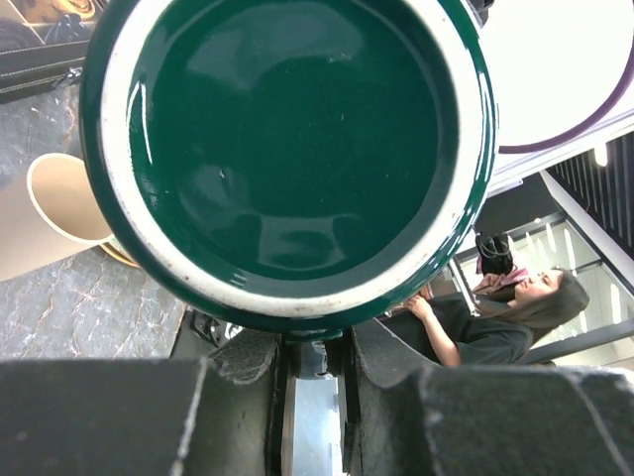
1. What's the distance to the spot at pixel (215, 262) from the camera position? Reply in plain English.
Along the camera's viewing axis, the spot at pixel (215, 262) is 0.082 m out.
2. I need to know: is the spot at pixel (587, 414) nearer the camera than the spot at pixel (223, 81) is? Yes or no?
yes
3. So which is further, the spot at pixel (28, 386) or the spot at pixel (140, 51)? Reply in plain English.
From the camera's viewpoint, the farther of the spot at pixel (28, 386) and the spot at pixel (140, 51) is the spot at pixel (140, 51).
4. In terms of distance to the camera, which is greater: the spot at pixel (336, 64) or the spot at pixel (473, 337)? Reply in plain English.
Of the spot at pixel (336, 64) and the spot at pixel (473, 337), the one farther from the camera is the spot at pixel (473, 337).
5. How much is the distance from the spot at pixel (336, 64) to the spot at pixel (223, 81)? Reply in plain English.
The 3D distance between the spot at pixel (336, 64) and the spot at pixel (223, 81) comes to 0.024 m.
